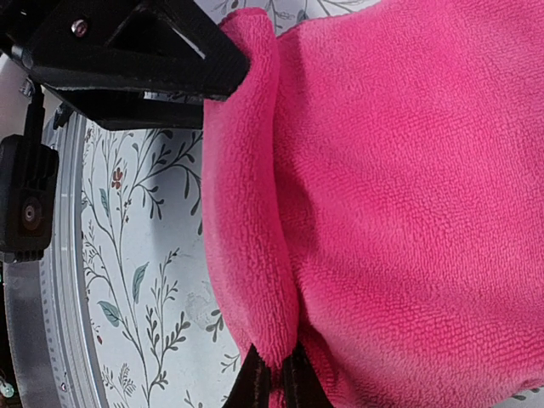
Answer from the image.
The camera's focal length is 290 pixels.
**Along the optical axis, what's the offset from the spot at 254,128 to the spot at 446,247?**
-21 millimeters.

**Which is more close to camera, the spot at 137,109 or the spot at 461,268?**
The spot at 461,268.

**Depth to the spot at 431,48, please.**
80 millimeters.

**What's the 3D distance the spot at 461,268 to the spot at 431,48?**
73 millimeters.

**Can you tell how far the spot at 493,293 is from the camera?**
61 millimeters.

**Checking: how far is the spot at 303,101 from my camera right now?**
106 millimeters.

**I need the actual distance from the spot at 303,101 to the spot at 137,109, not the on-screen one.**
79 millimeters.

